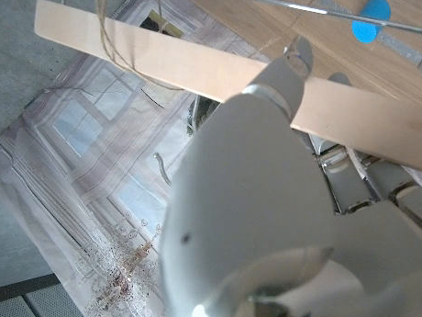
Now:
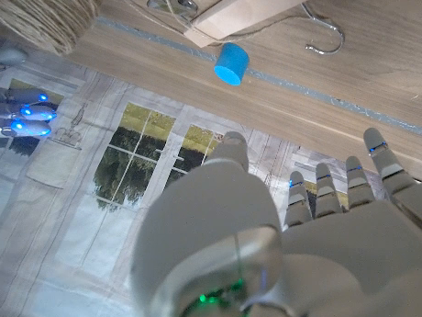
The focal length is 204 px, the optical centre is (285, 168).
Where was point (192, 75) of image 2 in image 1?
[309, 33]
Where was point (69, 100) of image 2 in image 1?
[187, 37]
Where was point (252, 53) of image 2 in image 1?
[397, 13]
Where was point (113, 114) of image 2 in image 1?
hidden
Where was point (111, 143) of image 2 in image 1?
hidden
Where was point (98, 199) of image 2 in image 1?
[188, 126]
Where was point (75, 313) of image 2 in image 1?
[147, 211]
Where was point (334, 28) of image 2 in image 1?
out of view
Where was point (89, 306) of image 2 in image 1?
[159, 210]
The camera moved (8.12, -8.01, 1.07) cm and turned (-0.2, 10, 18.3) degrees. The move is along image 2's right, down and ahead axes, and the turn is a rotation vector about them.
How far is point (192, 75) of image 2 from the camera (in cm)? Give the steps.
Same point in image 1: (309, 33)
Lens distortion: small, but non-square pixels can throw off triangulation
Depth by eye ≈ 41.4 cm
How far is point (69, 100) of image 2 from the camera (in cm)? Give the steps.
Same point in image 1: (187, 37)
Lens distortion: small, but non-square pixels can throw off triangulation
Depth by eye ≈ 59.5 cm
